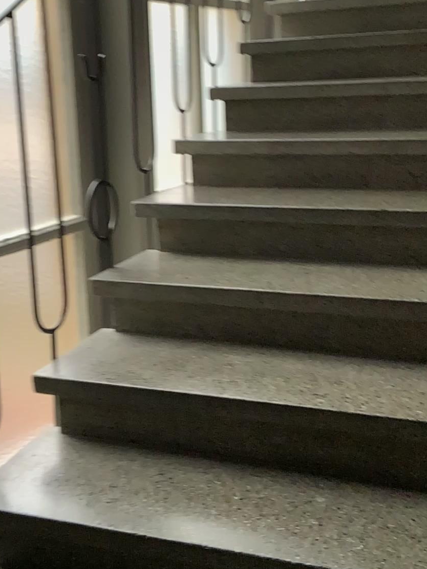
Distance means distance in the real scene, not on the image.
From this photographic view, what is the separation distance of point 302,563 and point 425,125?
170cm

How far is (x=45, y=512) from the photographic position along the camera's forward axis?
1663 mm

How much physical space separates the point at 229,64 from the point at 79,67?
85 cm

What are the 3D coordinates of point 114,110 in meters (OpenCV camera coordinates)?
(-0.36, -0.64, 2.95)

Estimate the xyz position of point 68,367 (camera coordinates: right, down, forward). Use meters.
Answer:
(-0.36, 0.21, 2.04)

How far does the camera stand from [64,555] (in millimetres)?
1684

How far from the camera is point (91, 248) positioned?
9.84ft

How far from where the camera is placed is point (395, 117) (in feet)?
9.18

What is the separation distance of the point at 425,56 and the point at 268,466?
177 cm

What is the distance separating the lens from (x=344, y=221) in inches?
89.7

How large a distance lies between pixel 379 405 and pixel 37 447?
2.63 feet

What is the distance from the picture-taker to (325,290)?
2064mm

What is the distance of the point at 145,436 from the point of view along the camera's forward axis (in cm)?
193

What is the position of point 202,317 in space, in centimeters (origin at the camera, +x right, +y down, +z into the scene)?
(-3, 9, 215)

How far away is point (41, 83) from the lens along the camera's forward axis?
2492 millimetres

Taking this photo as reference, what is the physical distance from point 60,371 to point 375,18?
1985 mm

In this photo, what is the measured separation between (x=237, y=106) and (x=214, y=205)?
82cm

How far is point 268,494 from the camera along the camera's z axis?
1.70 metres
